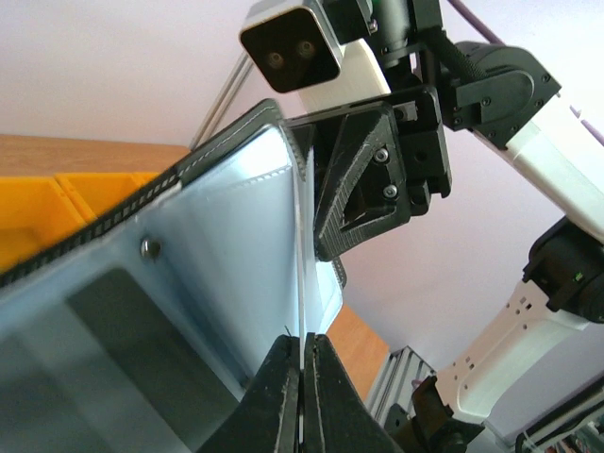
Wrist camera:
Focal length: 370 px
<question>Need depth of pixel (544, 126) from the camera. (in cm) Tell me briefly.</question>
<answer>Pixel (544, 126) sits about 28.3 cm away.</answer>
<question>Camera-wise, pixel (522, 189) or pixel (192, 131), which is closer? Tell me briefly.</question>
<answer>Going with pixel (522, 189).</answer>
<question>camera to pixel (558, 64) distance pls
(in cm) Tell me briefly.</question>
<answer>Its depth is about 62.6 cm.</answer>
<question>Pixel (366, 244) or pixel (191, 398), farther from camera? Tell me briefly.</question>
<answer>Pixel (366, 244), I'd say.</answer>
